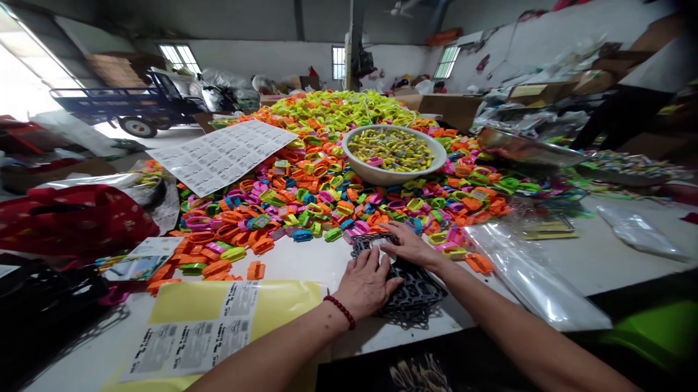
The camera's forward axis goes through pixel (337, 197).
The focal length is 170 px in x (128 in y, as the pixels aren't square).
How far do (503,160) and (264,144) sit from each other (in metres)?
0.87

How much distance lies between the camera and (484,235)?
46.6cm

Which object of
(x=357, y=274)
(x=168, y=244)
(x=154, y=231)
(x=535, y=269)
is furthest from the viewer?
(x=154, y=231)

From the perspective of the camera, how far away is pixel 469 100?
4.009 feet

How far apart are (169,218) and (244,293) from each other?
445mm

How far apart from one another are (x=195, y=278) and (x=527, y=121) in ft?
13.03

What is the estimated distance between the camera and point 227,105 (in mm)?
4052

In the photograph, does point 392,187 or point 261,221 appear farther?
point 392,187

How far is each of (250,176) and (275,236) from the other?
0.29 meters

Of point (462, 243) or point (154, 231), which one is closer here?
point (462, 243)

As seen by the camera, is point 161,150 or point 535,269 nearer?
point 535,269

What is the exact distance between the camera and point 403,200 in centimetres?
59.3

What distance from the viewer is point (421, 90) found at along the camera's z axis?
250.5 cm

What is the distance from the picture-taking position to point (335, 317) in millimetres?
259

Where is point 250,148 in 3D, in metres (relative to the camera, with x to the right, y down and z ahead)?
(-0.306, -0.230, 0.609)

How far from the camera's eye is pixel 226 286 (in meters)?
0.35

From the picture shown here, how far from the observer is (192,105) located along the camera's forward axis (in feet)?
12.90

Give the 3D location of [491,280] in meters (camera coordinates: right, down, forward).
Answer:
(0.359, 0.258, 0.400)

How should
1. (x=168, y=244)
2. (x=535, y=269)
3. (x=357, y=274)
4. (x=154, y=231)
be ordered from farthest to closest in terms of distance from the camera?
1. (x=154, y=231)
2. (x=168, y=244)
3. (x=535, y=269)
4. (x=357, y=274)

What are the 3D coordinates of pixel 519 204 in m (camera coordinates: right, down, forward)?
(0.517, 0.027, 0.488)

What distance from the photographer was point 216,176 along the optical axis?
0.57 meters

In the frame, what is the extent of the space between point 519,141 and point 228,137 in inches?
39.37

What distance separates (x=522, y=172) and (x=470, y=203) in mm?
307
